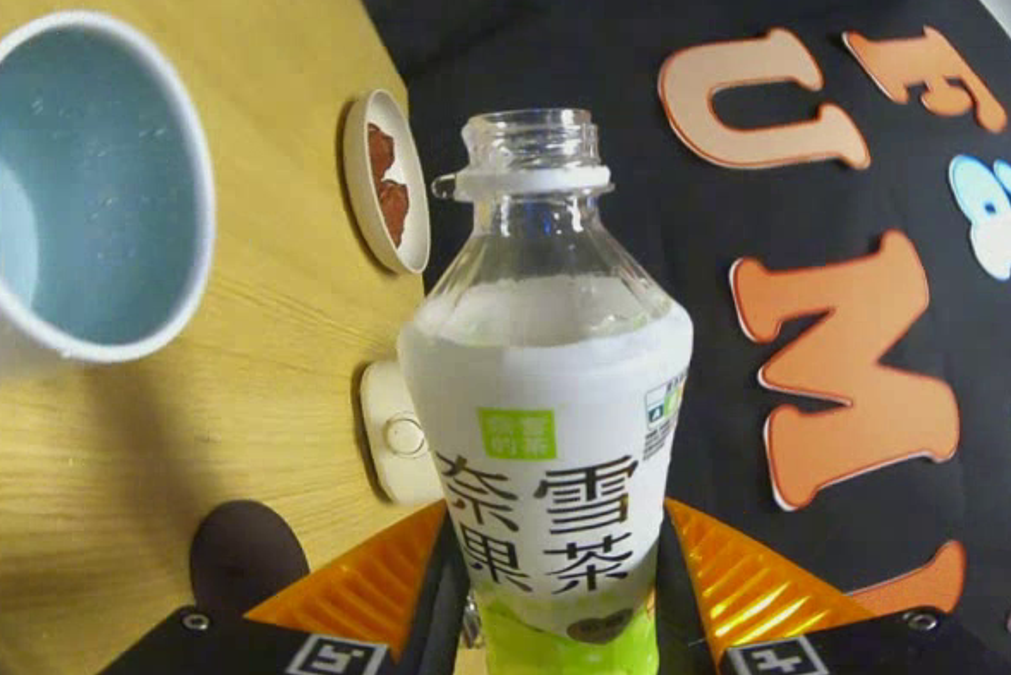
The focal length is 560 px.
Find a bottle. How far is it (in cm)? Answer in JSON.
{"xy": [546, 340], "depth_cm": 8.5}
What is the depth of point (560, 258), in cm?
9.4
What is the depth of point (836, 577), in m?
0.51
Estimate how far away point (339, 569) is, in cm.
9.8
